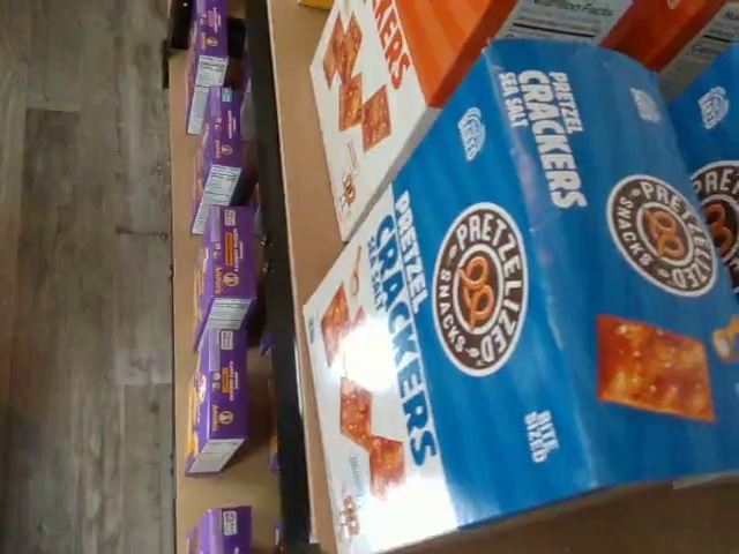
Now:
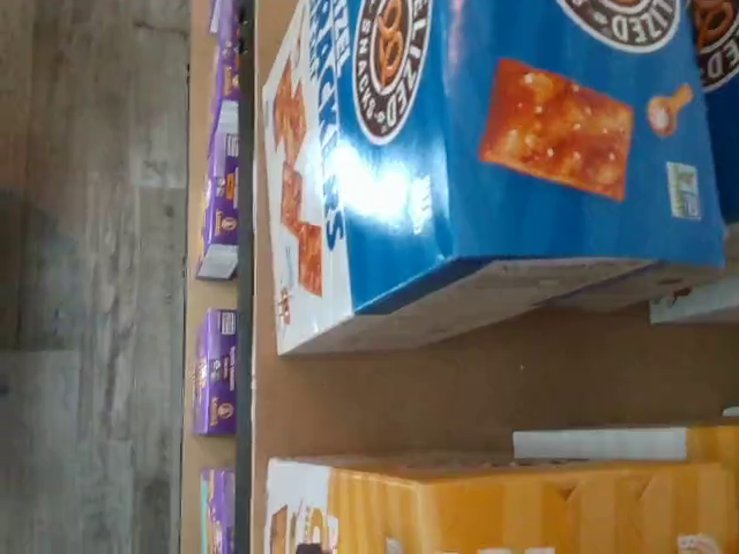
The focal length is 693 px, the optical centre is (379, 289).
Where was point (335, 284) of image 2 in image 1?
[428, 498]
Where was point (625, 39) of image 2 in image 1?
[684, 287]
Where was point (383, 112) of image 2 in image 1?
[477, 349]
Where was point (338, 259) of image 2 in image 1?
[431, 474]
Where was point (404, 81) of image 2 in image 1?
[500, 326]
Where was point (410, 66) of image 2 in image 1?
[507, 315]
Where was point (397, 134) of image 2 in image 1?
[498, 370]
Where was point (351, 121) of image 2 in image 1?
[437, 352]
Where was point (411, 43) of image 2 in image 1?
[505, 297]
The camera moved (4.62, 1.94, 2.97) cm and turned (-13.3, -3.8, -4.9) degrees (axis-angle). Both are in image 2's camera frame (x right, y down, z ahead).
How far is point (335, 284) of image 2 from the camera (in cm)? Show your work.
In image 1: (428, 498)
Lens distortion: small
Corrected for the turn = (428, 498) rotated by (13.3, 3.8, 4.9) degrees = (461, 337)
Disparity in x = 461 − 335 = 126 px
Pixels from centre = 461 − 379 = 82 px
Depth = (focal length × move right − pixels from centre × move ahead) / disparity = (693 × 4.62 − 82 × 2.97) / 126 = (3201.66 − 243.54) / 126 = 2958.12 / 126 = 23.5 cm
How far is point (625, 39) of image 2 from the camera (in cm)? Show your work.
In image 1: (684, 287)
Lens distortion: small
Corrected for the turn = (684, 287) rotated by (13.3, 3.8, 4.9) degrees = (755, 151)
Disparity in x = 755 − 625 = 130 px
Pixels from centre = 755 − 379 = 376 px
Depth = (focal length × move right − pixels from centre × move ahead) / disparity = (693 × 4.62 − 376 × 2.97) / 130 = (3201.66 − 1116.72) / 130 = 2084.94 / 130 = 16.0 cm
